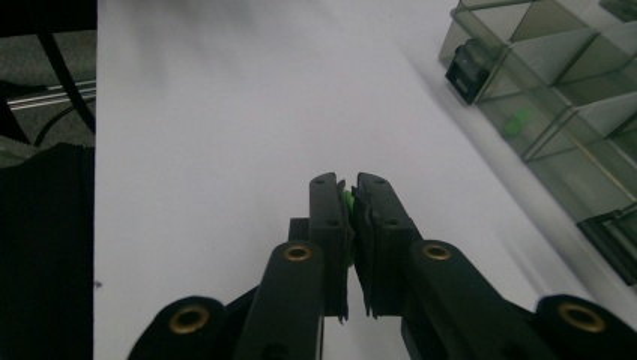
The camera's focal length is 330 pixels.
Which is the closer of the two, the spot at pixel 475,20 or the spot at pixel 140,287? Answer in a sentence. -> That's the spot at pixel 140,287.
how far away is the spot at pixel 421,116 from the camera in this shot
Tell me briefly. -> Maybe 200 mm.
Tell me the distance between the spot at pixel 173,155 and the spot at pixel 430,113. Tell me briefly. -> About 152 mm.
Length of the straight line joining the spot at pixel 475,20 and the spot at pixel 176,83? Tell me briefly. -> 184 mm or so.
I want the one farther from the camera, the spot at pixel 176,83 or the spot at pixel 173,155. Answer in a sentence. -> I'd go with the spot at pixel 176,83.
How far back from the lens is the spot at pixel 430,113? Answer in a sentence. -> I'd estimate 202 mm.
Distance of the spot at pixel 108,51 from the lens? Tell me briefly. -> 218 mm.
